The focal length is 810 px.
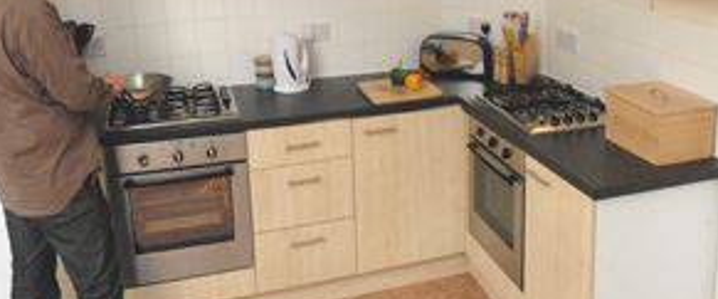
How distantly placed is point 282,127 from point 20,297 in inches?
43.4

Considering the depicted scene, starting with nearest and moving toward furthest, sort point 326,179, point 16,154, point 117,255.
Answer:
point 16,154 < point 117,255 < point 326,179

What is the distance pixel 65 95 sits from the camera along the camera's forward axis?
225cm

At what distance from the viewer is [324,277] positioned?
3.31m

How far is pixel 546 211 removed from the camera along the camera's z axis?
2758mm

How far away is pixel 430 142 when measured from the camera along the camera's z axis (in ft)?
10.8

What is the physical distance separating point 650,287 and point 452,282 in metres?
1.04

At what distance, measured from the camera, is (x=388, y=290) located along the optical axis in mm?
3523

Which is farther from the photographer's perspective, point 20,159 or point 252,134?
point 252,134

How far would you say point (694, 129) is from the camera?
263 cm

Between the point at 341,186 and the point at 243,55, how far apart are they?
0.75 m

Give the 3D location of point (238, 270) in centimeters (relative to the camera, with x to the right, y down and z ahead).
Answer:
(-47, 47, 314)

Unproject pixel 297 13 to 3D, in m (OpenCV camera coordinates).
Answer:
(-0.27, -0.59, 3.51)

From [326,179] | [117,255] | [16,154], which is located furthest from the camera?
[326,179]

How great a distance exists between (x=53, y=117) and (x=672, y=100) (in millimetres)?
1882

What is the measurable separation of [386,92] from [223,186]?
0.77m

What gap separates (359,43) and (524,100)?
32.4 inches

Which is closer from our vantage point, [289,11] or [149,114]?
[149,114]

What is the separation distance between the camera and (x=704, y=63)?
2.71 metres

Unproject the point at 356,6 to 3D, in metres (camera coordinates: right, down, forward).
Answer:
(-0.02, -0.63, 3.61)

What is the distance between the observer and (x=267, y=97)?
10.8ft

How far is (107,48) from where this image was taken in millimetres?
3241

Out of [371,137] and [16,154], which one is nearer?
[16,154]
